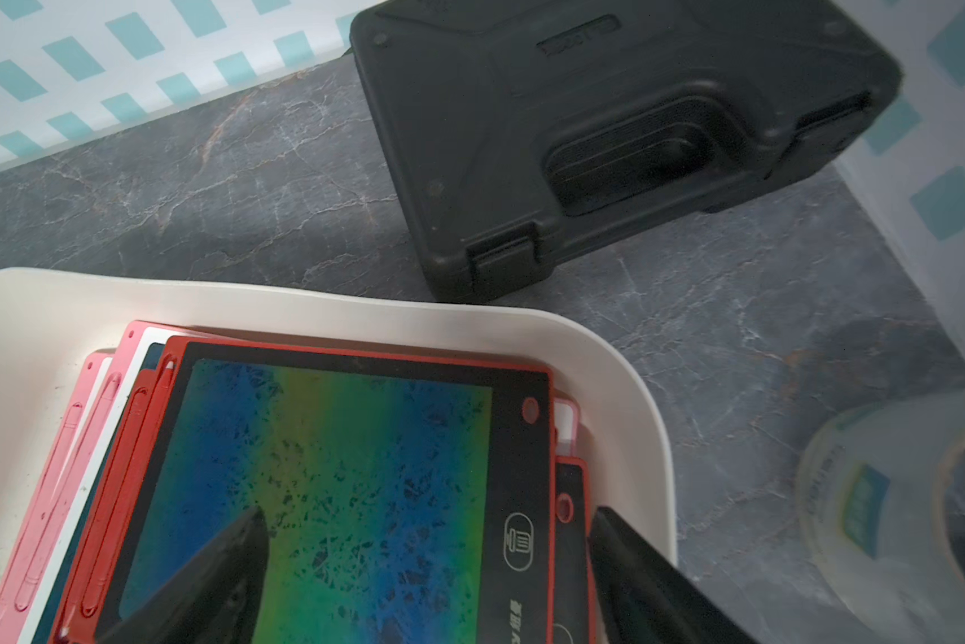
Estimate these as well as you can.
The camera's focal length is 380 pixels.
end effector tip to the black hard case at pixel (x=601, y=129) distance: 19.4 centimeters.
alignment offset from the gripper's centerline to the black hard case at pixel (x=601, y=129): Right by 8.5 centimeters, up by 8.5 centimeters.
